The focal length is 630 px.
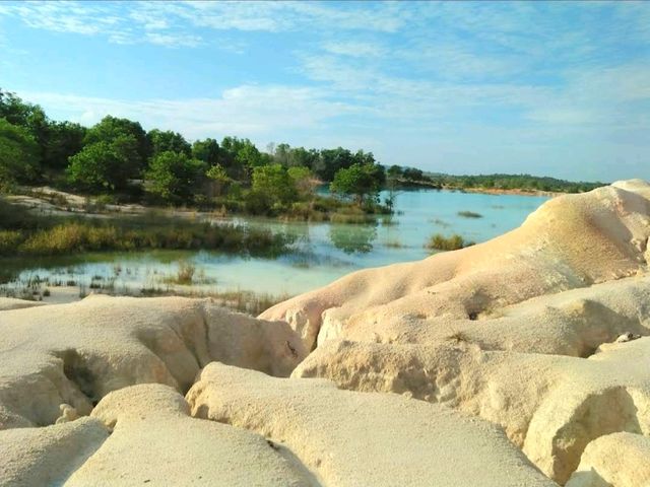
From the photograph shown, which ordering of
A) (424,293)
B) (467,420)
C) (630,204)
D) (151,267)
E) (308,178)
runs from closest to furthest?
(467,420), (424,293), (630,204), (151,267), (308,178)

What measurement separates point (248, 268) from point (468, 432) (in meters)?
20.5

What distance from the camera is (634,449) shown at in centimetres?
405

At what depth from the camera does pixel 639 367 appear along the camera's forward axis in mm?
5734

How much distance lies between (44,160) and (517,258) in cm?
5287

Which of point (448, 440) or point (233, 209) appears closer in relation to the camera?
point (448, 440)

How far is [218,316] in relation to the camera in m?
8.20

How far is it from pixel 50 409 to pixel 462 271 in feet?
25.7

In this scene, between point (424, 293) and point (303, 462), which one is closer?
point (303, 462)

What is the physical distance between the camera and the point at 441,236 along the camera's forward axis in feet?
114

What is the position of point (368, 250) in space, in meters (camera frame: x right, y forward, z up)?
(2.22, 32.47, -0.34)

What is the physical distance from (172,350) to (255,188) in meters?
43.3

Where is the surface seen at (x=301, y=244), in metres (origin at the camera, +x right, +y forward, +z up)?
(-1.25, 33.06, -0.03)

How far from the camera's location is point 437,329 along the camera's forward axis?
733 cm

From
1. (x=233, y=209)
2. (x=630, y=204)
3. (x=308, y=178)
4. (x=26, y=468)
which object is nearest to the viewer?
(x=26, y=468)

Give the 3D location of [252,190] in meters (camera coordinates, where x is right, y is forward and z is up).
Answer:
(-5.76, 50.03, 4.23)

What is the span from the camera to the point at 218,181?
52.8 meters

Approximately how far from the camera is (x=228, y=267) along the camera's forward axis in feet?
79.7

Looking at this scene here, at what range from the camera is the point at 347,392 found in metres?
5.17

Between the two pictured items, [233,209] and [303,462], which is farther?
[233,209]

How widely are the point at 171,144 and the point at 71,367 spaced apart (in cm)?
7173

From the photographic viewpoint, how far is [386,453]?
4.05m

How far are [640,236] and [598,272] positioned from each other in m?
1.60
